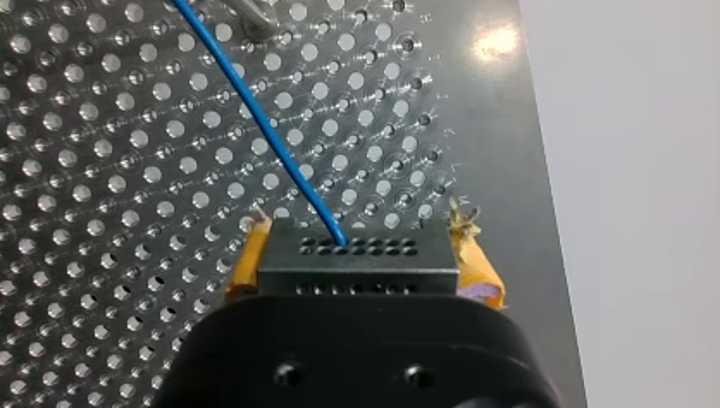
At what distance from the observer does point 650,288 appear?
1.203 feet

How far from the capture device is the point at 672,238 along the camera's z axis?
36.1cm

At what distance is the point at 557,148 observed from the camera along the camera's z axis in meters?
0.335

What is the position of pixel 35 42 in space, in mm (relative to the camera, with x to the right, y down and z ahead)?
(-170, -85, 275)

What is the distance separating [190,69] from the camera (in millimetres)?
296

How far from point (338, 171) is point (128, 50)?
133mm

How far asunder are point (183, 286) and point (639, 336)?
1.044 ft

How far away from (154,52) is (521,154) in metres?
0.222

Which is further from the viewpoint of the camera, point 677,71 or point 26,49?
point 677,71

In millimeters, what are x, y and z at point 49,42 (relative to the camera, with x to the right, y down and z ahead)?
(-163, -85, 276)

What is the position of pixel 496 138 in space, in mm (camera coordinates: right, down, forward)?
(83, -40, 317)

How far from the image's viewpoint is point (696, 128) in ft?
1.134

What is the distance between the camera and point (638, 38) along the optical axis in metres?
0.327

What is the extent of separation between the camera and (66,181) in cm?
29.0

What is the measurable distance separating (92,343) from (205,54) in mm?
185

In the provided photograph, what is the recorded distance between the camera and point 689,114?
1.125 ft

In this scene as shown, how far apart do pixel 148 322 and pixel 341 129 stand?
166mm

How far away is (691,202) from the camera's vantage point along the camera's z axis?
0.357 meters

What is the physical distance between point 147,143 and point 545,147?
24.1 centimetres
